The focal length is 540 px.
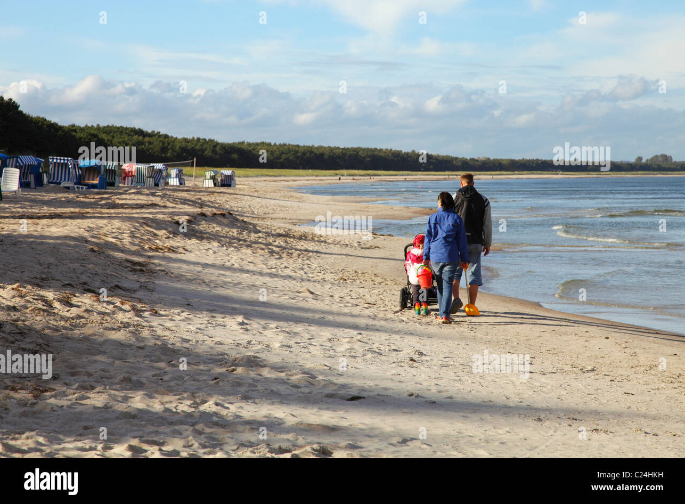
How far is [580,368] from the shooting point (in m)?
5.98

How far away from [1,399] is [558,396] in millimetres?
4482

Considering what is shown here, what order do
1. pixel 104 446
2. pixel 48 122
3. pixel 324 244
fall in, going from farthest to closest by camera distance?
pixel 48 122
pixel 324 244
pixel 104 446

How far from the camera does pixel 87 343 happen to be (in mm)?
5010

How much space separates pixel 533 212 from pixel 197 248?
29.8 meters

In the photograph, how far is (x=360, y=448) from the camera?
348 cm

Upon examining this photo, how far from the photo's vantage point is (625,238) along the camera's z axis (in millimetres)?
22195

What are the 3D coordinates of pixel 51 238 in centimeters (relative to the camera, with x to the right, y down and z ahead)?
(-499, -23, 934)

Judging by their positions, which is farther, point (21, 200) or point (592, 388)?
point (21, 200)

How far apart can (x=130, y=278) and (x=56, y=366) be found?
3.77 metres

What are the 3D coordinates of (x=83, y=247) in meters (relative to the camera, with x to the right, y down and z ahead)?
(-4.34, -0.08, 9.11)

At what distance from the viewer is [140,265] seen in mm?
9085

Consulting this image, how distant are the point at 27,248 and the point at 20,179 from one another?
829 inches

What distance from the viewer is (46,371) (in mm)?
4280

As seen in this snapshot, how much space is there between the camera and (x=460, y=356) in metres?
6.18

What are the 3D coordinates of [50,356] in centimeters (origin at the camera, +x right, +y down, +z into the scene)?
(-244, 87, 455)

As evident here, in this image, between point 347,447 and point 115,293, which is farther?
point 115,293

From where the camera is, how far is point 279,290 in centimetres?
925

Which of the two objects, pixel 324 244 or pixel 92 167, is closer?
pixel 324 244

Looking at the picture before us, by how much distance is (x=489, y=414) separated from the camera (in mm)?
4360

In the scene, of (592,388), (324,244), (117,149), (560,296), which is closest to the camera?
(592,388)

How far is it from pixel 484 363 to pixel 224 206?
23449 millimetres

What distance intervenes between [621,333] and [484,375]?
3447mm
